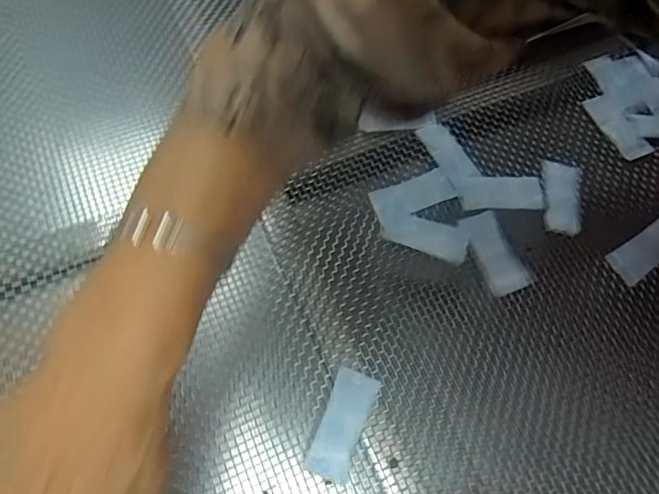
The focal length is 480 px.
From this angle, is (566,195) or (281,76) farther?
(566,195)

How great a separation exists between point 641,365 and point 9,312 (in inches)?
18.15

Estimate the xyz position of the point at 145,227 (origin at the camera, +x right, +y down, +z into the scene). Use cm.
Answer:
(-8.1, -0.9, 21.0)

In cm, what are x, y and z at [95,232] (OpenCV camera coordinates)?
(-31.6, -2.0, 64.2)

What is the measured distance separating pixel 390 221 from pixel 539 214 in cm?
12.8

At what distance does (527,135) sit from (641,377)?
0.711 feet

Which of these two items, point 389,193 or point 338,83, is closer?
point 338,83

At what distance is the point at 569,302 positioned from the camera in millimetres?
377

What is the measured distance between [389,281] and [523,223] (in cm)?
12.5

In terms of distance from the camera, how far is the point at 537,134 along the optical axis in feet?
1.41

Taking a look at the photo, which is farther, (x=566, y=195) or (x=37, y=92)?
(x=37, y=92)

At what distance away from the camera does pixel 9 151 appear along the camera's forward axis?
66.9cm

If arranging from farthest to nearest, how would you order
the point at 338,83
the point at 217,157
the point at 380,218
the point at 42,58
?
the point at 42,58 > the point at 380,218 > the point at 338,83 > the point at 217,157

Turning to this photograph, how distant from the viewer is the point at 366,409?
0.32m

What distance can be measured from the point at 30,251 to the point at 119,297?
0.52 metres

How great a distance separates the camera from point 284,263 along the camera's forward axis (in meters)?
0.36

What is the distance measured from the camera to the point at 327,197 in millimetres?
388

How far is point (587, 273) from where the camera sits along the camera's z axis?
38.2 centimetres

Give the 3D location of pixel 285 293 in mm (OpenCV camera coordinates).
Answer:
(-33, 35, 352)

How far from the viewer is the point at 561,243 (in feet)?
1.27

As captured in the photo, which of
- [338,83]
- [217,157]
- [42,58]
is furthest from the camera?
[42,58]

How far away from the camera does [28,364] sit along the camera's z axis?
31.6 centimetres
